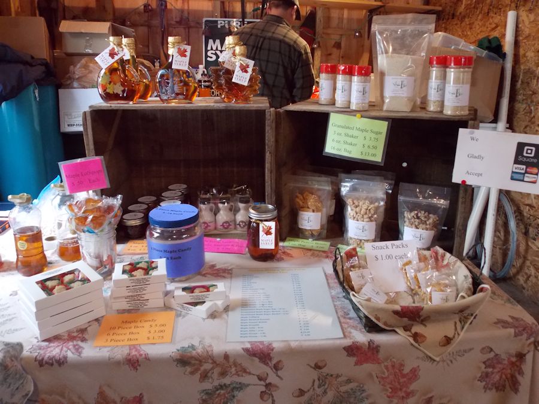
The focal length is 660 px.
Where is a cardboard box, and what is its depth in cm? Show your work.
Pixel: (60, 285)
Opposite edges: (19, 292), (100, 275)
Apparent span = √((100 − 19)² + (292 − 275)²) = 83 px
True span ≈ 15.5 cm
Distance = focal length × true span / apparent span = 660 × 15.5 / 83 = 123.3 cm
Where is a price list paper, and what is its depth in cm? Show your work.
Pixel: (280, 306)
Opposite edges: (230, 304), (334, 308)
Apparent span = √((334 − 230)² + (308 − 304)²) = 104 px
True span ≈ 20.5 cm
Distance = focal length × true span / apparent span = 660 × 20.5 / 104 = 130.1 cm
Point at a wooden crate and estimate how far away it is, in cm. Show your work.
Pixel: (402, 148)
Opposite edges: (276, 139), (471, 188)
Apparent span = √((471 − 276)² + (188 − 139)²) = 201 px
True span ≈ 51.4 cm
Distance = focal length × true span / apparent span = 660 × 51.4 / 201 = 168.8 cm
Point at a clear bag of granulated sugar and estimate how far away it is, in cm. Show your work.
Pixel: (400, 59)
Opposite edges: (396, 109), (405, 14)
Apparent span = √((405 − 396)² + (109 − 14)²) = 95 px
True span ≈ 21.4 cm
Distance = focal length × true span / apparent span = 660 × 21.4 / 95 = 148.7 cm
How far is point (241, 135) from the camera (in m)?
1.859
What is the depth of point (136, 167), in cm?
185.8
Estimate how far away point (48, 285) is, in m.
1.224
